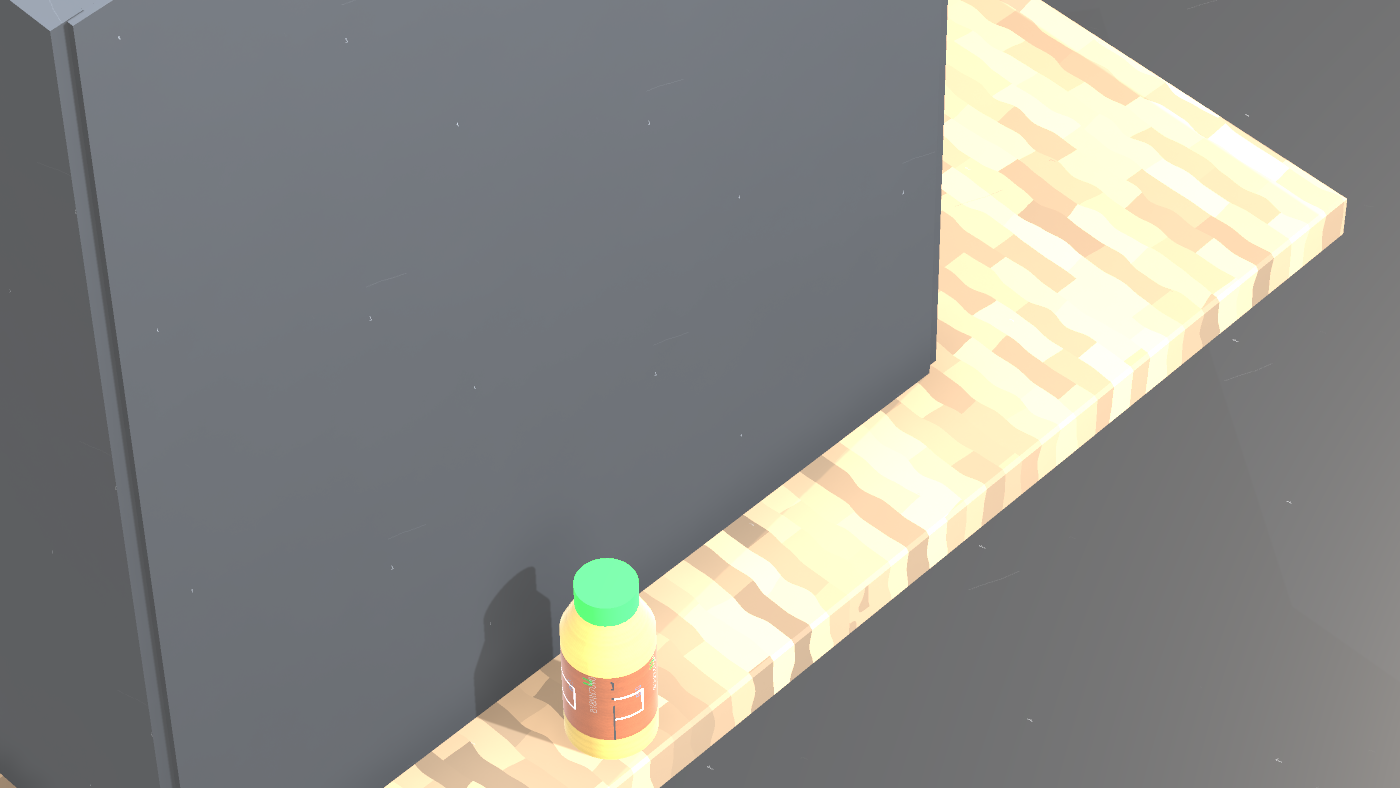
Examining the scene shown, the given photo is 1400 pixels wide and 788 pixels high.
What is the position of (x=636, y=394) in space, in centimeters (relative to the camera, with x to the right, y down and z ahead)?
(-2.9, 0.0, 240.0)

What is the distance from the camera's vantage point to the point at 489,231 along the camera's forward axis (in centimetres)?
223.4

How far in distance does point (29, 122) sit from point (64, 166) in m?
0.02

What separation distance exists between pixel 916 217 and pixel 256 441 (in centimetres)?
43.7

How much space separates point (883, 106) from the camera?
2.42 m

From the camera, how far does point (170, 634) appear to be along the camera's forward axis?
2225 mm

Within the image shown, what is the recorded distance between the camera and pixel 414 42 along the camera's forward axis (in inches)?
83.33

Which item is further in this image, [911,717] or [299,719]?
[911,717]

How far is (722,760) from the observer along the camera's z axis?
3391mm

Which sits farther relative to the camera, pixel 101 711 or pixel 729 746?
pixel 729 746

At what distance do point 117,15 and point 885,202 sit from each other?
595mm

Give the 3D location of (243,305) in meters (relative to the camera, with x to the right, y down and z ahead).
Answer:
(-0.187, -0.036, 2.130)

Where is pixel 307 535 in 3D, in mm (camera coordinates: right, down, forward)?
(-171, 61, 2261)

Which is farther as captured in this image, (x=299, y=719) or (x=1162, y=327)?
(x=1162, y=327)

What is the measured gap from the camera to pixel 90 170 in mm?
2009

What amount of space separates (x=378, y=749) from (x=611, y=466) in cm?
17.0

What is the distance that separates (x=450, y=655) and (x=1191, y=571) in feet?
3.85

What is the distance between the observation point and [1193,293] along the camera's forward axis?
2.63m

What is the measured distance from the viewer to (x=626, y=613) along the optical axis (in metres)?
2.37

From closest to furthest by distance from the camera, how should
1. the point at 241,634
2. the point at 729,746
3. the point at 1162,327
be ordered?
the point at 241,634, the point at 1162,327, the point at 729,746

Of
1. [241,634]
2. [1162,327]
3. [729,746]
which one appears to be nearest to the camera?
[241,634]

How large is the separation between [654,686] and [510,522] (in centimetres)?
10.9

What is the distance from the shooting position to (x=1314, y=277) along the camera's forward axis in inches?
144.53
